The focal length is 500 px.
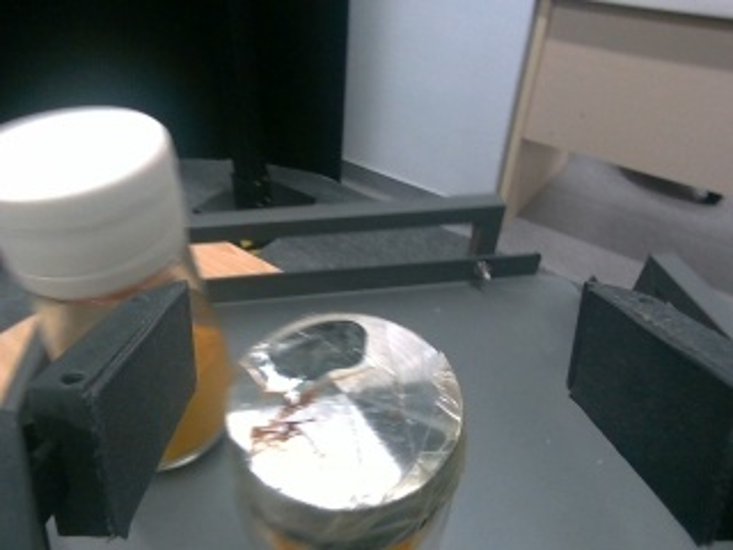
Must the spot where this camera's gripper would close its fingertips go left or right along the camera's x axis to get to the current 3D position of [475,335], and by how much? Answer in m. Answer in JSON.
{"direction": "right", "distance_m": 0.058}

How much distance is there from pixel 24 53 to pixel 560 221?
1.69m

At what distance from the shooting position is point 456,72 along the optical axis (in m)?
1.60

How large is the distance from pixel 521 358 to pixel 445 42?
151.9 cm

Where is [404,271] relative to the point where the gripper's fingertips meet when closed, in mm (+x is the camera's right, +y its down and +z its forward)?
(20, -9, 196)

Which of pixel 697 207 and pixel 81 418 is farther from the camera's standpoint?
pixel 697 207

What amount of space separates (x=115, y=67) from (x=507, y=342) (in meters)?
1.47

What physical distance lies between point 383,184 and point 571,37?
2.614ft

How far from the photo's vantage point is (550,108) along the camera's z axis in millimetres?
1513

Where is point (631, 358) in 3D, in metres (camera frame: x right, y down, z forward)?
(0.045, 0.014, 0.087)

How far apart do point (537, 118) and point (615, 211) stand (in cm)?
54.4

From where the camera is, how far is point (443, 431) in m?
0.12

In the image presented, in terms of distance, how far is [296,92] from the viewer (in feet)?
5.59

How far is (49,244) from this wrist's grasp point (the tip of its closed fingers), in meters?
0.10

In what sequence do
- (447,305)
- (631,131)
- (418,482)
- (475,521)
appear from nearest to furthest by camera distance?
1. (418,482)
2. (475,521)
3. (447,305)
4. (631,131)

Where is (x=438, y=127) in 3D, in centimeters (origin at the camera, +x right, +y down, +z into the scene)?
(24.7, -51.0, 173.6)

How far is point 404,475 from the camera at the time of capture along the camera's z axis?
0.11m

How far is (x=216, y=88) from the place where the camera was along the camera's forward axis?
1.62 meters

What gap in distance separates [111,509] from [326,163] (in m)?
1.88

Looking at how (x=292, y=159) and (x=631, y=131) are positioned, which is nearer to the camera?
(x=631, y=131)

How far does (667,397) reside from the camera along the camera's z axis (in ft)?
0.26

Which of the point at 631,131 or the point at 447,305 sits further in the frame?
the point at 631,131

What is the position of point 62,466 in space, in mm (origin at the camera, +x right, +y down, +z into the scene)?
(-40, 26, 64)

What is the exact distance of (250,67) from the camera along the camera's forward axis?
5.057 feet

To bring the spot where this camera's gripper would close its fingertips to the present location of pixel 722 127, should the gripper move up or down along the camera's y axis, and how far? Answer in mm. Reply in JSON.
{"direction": "up", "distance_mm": 361}

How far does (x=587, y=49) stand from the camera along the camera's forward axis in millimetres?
1366

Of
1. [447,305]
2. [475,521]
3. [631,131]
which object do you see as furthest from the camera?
[631,131]
